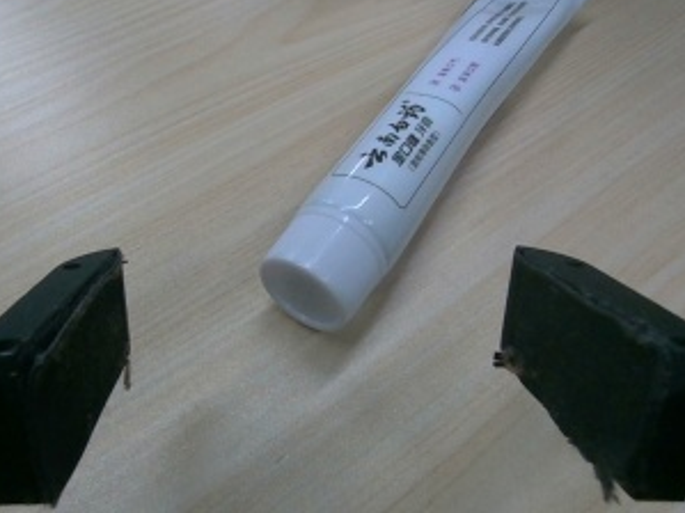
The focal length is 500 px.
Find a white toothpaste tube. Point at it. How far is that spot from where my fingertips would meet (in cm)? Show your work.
Where the fingertips would meet: pixel (319, 271), depth: about 11.4 cm
White toothpaste tube: pixel (340, 246), depth: about 12.2 cm
Forward = object depth - fingertip depth = 12.2 - 11.4 = 0.8 cm
Right of the fingertips: about 0.6 cm
Down from the fingertips: about -0.6 cm
Straight-line distance = sqrt(forward^2 + right^2 + down^2) = sqrt(0.8^2 + 0.6^2 + (-0.6)^2) = 1.2 cm
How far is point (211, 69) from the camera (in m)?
0.209
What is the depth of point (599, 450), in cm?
6.9
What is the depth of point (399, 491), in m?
0.115
